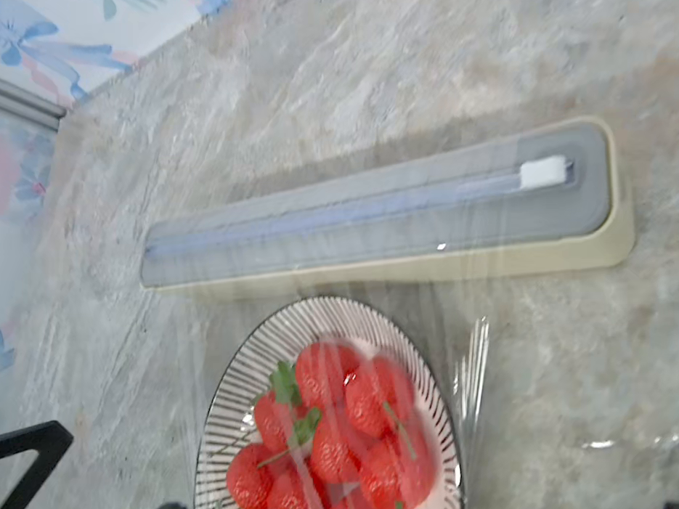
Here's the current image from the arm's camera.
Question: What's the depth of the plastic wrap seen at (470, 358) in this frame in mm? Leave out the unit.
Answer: 281

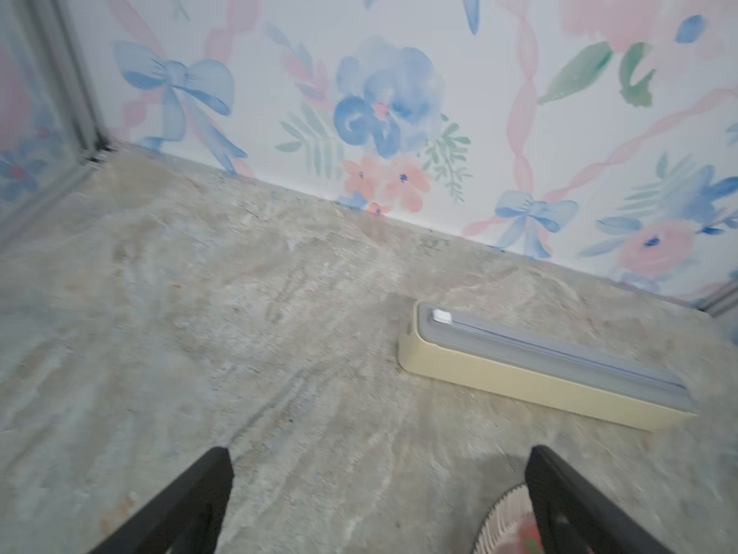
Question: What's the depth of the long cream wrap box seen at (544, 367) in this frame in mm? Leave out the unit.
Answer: 315

